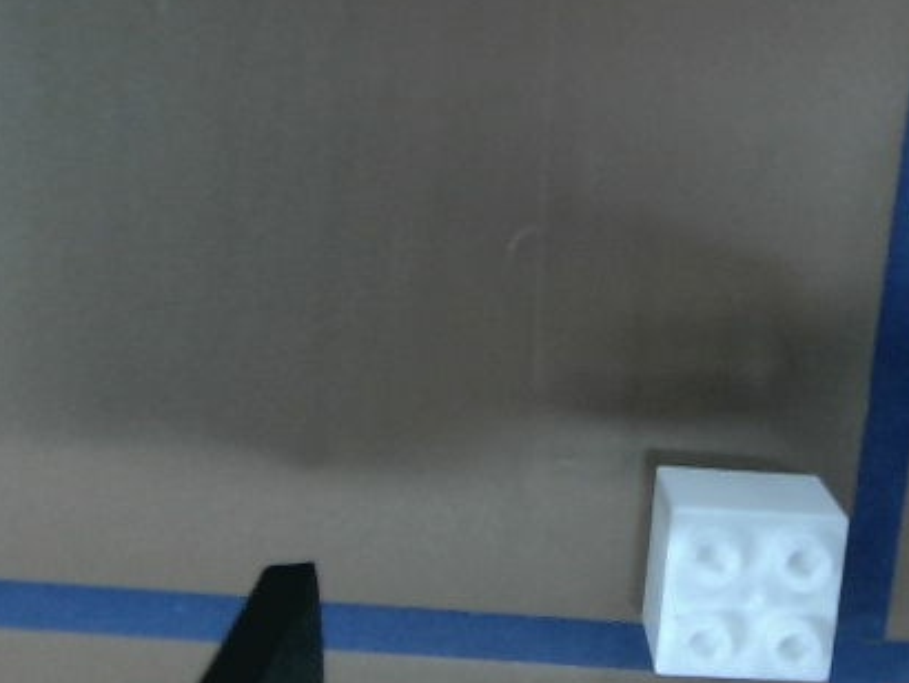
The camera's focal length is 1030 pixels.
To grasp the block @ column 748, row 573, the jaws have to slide right.
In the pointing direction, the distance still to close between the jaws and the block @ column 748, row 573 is 2 cm.
